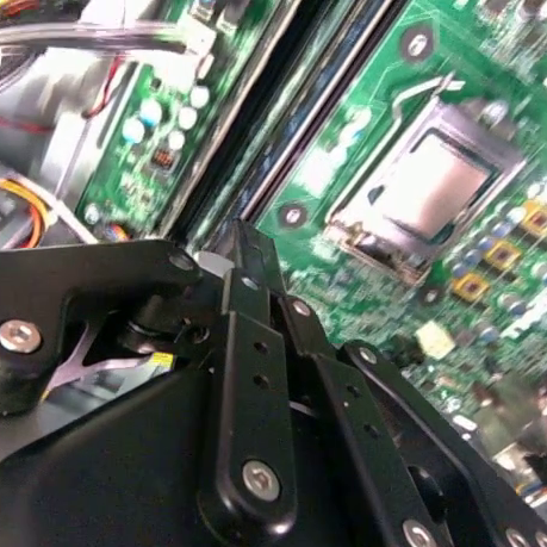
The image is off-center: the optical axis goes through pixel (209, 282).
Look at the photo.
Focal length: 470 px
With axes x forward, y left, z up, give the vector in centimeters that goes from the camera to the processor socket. (18.3, -8.5, 3.6)
